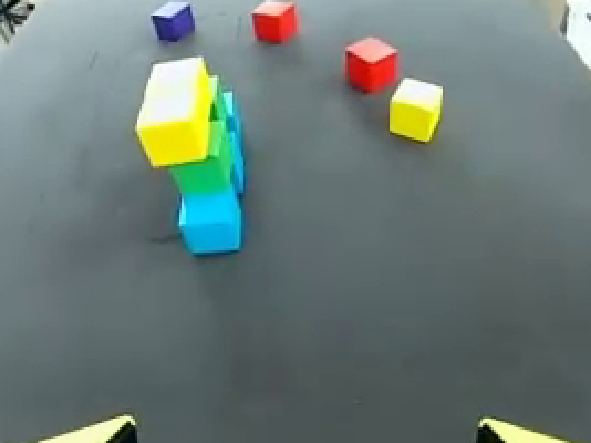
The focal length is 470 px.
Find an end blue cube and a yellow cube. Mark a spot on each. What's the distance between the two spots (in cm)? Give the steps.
End blue cube: pixel (211, 218), depth: about 26.1 cm
Yellow cube: pixel (412, 118), depth: about 31.0 cm
Difference across the image: about 14.9 cm
Depth difference = 31.0 - 26.1 = 4.9 cm
Straight-line distance = sqrt(difference across the image^2 + depth difference^2) = sqrt(14.9^2 + 4.9^2) = 15.7 cm
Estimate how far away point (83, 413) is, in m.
0.231
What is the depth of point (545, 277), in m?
0.255
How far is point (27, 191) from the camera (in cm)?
33.4
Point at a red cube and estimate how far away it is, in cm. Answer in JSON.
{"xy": [375, 63], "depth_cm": 33.5}
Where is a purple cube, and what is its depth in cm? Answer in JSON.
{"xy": [173, 23], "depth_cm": 42.0}
